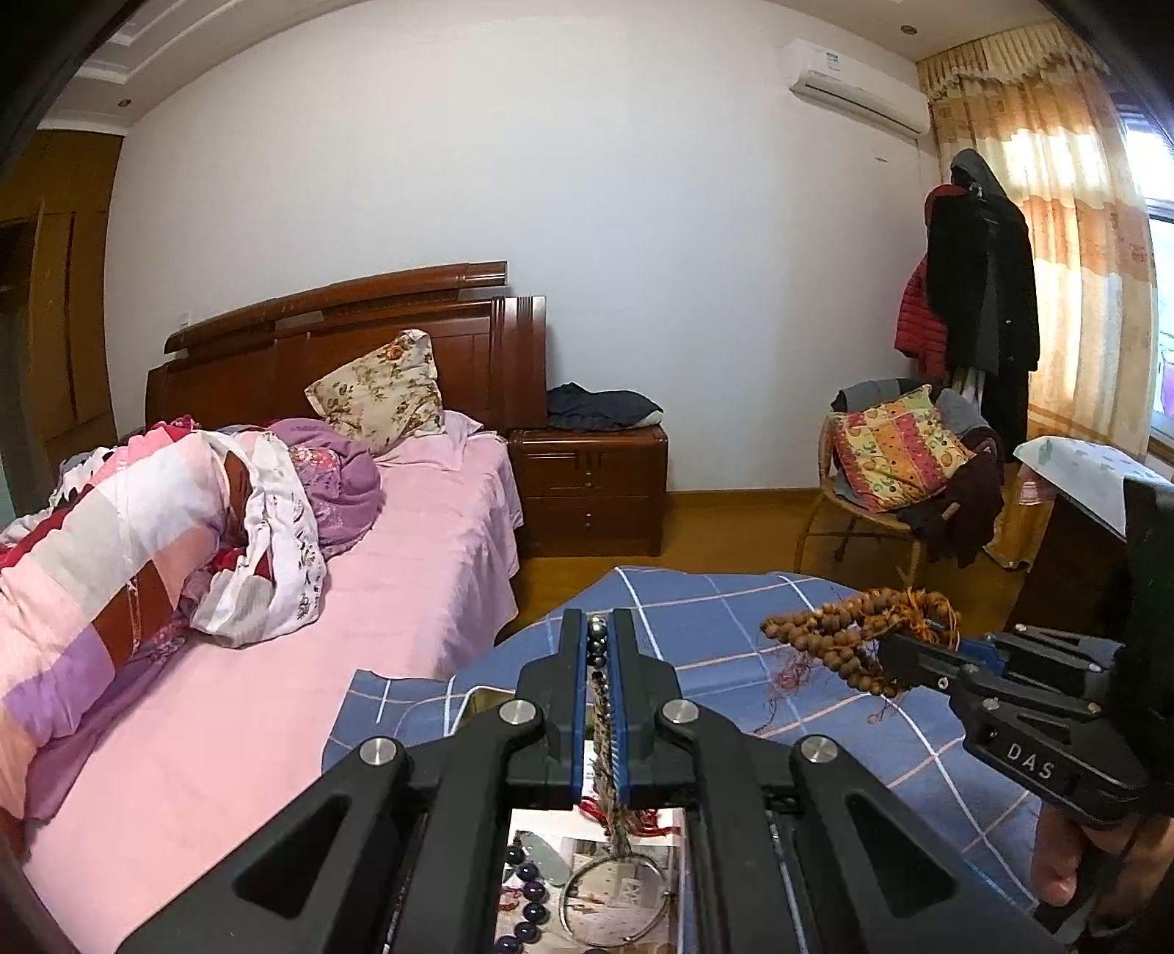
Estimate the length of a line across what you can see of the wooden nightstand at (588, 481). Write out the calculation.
True span ≈ 44.7 cm
Endpoints: (588, 431), (588, 555)
Span in pixels = 555 − 431 = 124 px
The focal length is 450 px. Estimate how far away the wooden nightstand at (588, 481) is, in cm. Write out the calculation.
Distance from the camera = focal length × true span ÷ span in pixels = 450 × 44.7 ÷ 124 = 162.2 cm
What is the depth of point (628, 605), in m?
0.450
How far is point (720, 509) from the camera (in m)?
2.041
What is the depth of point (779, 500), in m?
2.081
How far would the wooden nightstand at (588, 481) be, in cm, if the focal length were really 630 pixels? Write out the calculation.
Distance from the camera = focal length × true span ÷ span in pixels = 630 × 44.7 ÷ 124 = 227.1 cm
